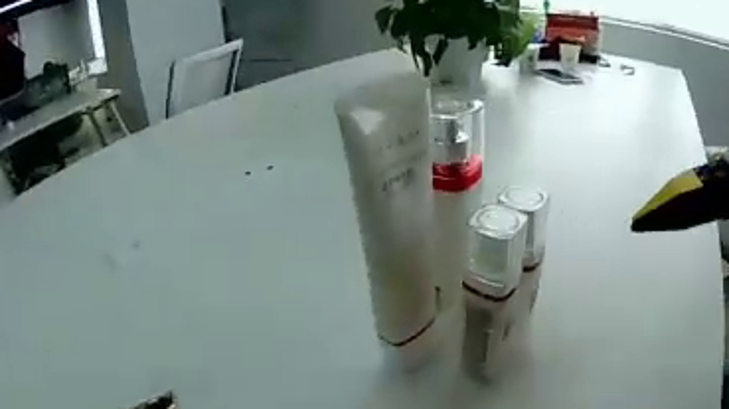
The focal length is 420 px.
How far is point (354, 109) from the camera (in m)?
0.180
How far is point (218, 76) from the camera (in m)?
1.218
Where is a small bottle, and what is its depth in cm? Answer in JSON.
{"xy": [496, 230], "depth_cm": 20.9}
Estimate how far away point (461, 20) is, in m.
0.856
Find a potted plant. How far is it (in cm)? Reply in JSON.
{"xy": [463, 18], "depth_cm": 85.5}
